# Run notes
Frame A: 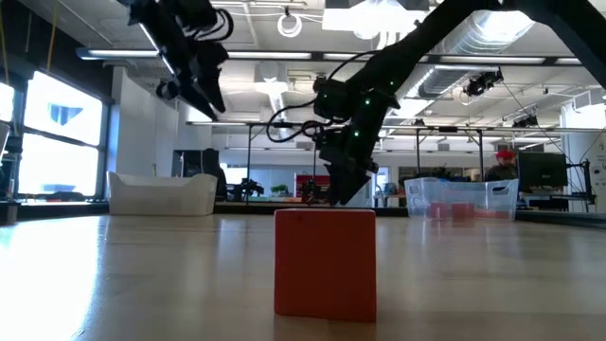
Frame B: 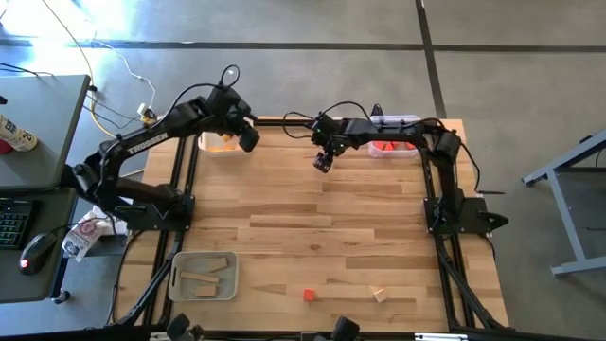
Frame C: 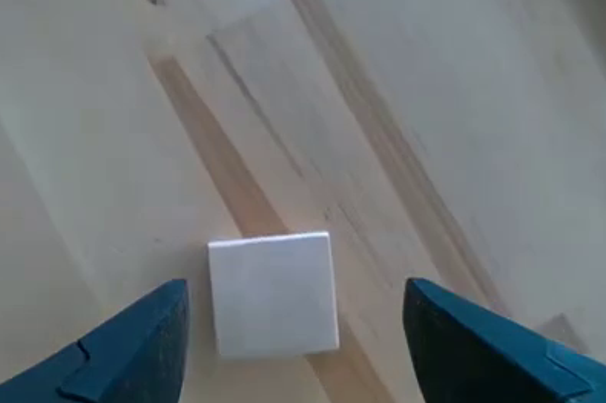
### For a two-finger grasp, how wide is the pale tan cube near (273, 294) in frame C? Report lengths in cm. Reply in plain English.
I'd say 3.3 centimetres.

